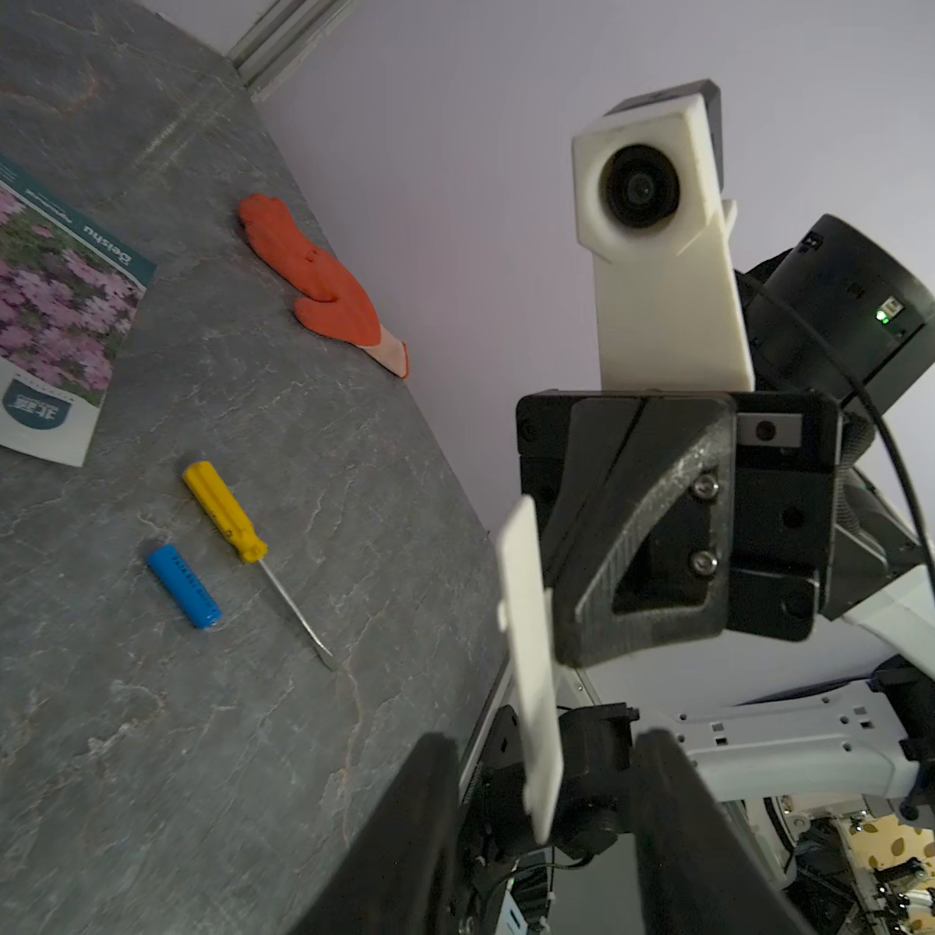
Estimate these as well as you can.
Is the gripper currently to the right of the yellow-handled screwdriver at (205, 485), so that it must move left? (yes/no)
yes
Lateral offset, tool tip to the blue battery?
190 mm to the left
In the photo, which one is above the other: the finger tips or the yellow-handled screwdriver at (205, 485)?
the yellow-handled screwdriver at (205, 485)
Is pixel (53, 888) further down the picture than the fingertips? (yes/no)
yes
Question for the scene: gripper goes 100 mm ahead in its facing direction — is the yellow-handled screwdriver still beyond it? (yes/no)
yes
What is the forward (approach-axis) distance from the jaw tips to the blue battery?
~167 mm
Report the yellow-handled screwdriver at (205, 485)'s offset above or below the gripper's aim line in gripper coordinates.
73 mm down
